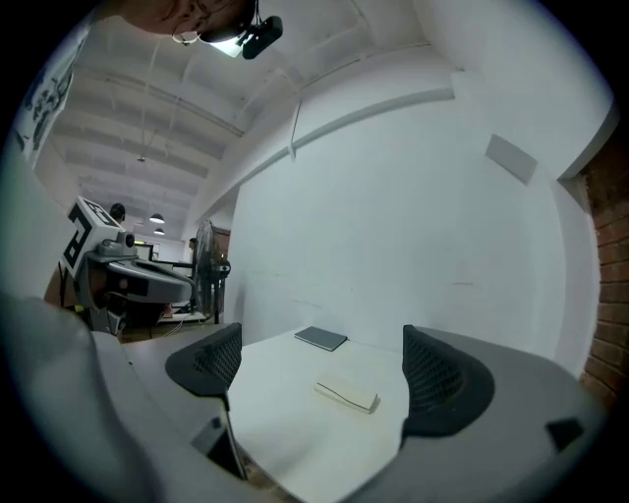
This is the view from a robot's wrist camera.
Question: Could you figure out which of point 233,186 and point 241,224 is farther away? Tell me briefly.
Answer: That would be point 233,186.

Question: Which is the more distant of point 379,277 and point 264,292? Tell me briefly.
Answer: Point 264,292 is the more distant one.

Question: distance from camera to point 259,335? Tell me briefly.
Answer: About 114.1 cm from the camera.

Question: How far back from the lens is point 282,267? Tell me briefly.
Answer: 106.3 cm.

Question: what depth is point 285,180 at
Tell me briefly.
Answer: Approximately 121.4 cm.

